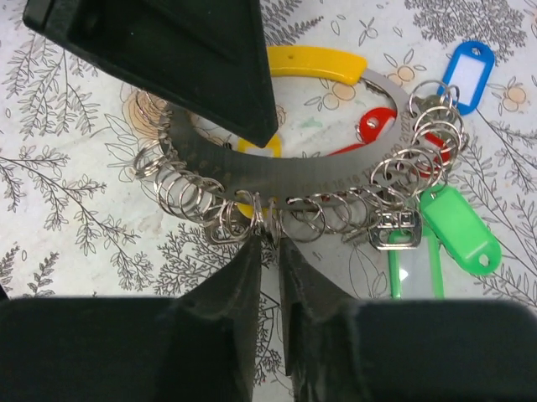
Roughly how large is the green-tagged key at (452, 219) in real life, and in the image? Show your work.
True size ≈ 4.8 cm
Edges: (429, 189), (492, 272)
Size in pixels = √((492 − 429)² + (272 − 189)²) = 104 px
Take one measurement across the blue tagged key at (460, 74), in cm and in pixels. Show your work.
True size ≈ 2.2 cm
Edges: (447, 69), (485, 84)
Size in pixels = √((485 − 447)² + (84 − 69)²) = 41 px
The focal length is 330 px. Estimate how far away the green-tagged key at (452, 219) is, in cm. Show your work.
Distance = focal length × true size ÷ size in pixels = 330 × 4.8 ÷ 104 = 15.2 cm
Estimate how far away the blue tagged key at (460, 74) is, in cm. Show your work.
Distance = focal length × true size ÷ size in pixels = 330 × 2.2 ÷ 41 = 17.7 cm
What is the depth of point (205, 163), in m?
0.160
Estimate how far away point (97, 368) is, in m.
0.030
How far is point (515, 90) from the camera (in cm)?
17.8
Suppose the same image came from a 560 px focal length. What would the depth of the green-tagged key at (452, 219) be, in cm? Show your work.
Distance = focal length × true size ÷ size in pixels = 560 × 4.8 ÷ 104 = 25.8 cm
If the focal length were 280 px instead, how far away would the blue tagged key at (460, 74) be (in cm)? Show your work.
Distance = focal length × true size ÷ size in pixels = 280 × 2.2 ÷ 41 = 15.0 cm
